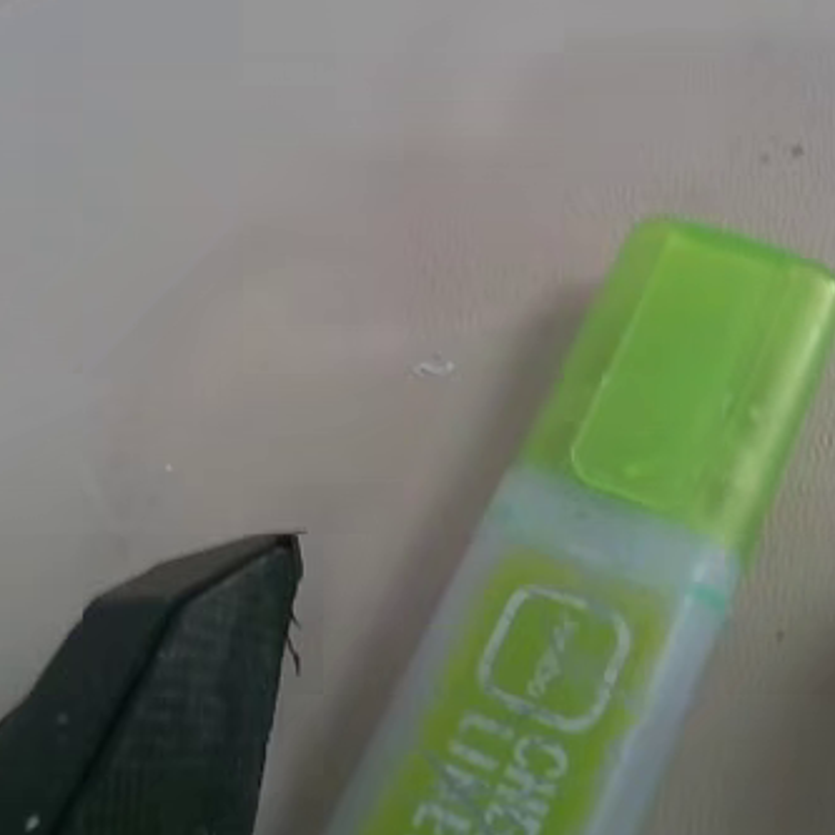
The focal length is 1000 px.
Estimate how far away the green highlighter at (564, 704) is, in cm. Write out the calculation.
Physical size ≈ 2.3 cm
Edge pixels: (425, 642), (668, 750)
Size in pixels = √((668 - 425)² + (750 - 642)²) = 266 px
Distance = focal length · physical size / size in pixels = 1000 · 2.3 / 266 = 8.6 cm
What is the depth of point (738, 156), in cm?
12.4
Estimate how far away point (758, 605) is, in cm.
10.2
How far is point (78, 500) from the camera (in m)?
0.117
